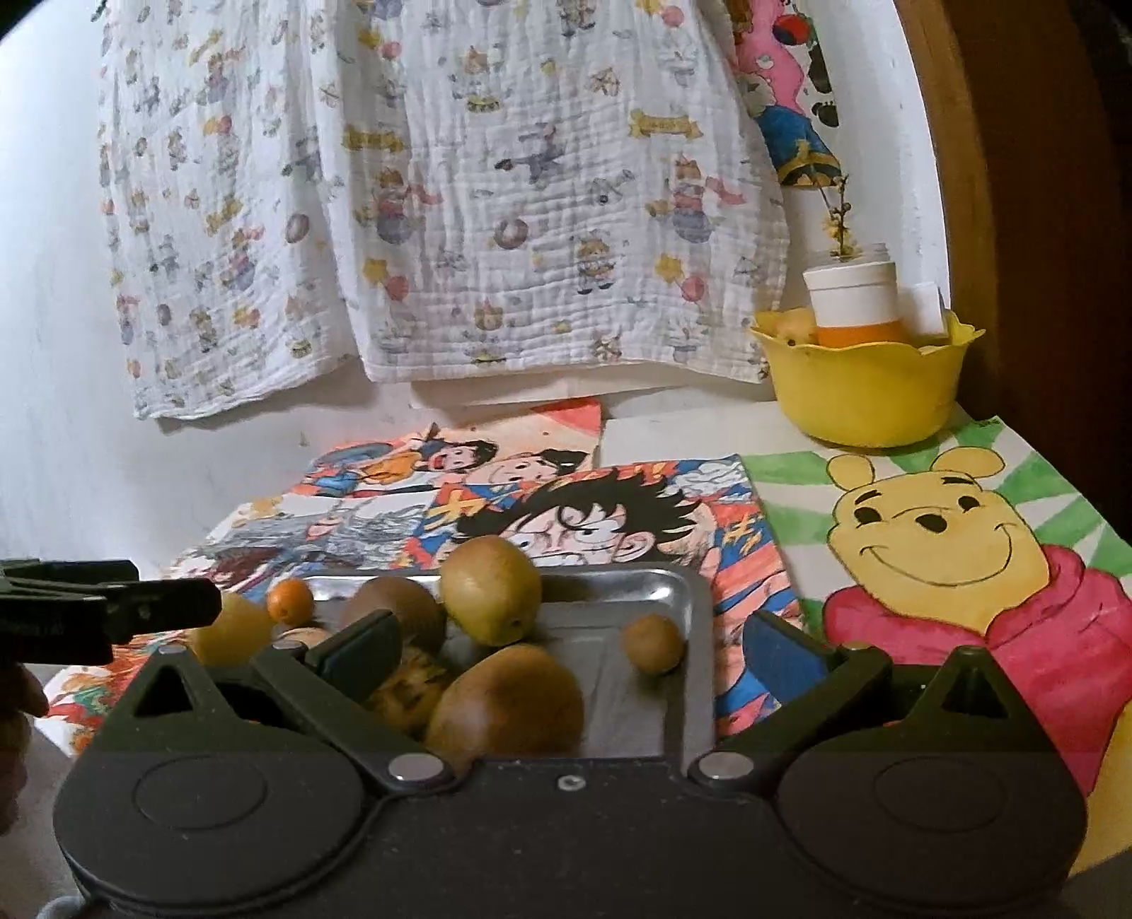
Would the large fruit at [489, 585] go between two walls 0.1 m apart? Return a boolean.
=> True
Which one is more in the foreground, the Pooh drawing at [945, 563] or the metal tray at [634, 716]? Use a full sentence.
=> Between the Pooh drawing at [945, 563] and the metal tray at [634, 716], the one closer to the camera is the metal tray.
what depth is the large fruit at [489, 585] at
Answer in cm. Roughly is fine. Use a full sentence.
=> Seen from the camera, the large fruit at [489, 585] lies at a depth of 25 cm.
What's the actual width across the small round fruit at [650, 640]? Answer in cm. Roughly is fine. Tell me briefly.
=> The small round fruit at [650, 640] measures 3 cm across.
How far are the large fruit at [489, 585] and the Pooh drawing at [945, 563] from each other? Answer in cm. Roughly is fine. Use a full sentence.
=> The direct distance between the large fruit at [489, 585] and the Pooh drawing at [945, 563] works out to 26 cm.
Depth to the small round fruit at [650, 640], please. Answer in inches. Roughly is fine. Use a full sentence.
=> The camera sees the small round fruit at [650, 640] at a depth of 9 in.
